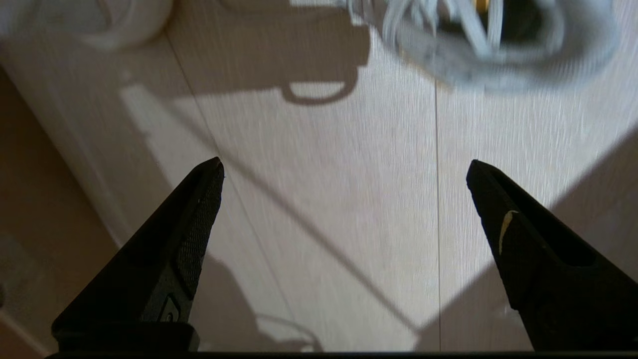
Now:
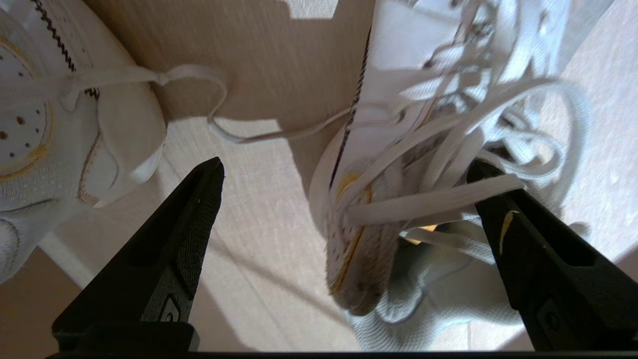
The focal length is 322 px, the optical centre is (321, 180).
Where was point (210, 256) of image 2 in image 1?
[199, 145]
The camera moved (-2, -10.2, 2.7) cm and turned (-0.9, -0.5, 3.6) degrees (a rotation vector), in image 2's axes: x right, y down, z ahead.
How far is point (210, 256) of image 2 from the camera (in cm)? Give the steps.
In image 1: (199, 145)
Lens distortion: small
With the camera's turn undone = (199, 145) rotated by (0.9, 0.5, -3.6) degrees = (200, 148)
Shift in y = 148 - 256 = -108 px
Pixels from centre = 148 - 180 = -32 px
Depth = (focal length * move down - pixels from centre * move ahead) / shift = (322 * (-10.2) - (-32) * 2.7) / (-108) = (-3284.4 - (-86.4)) / (-108) = -3198 / (-108) = 29.6 cm
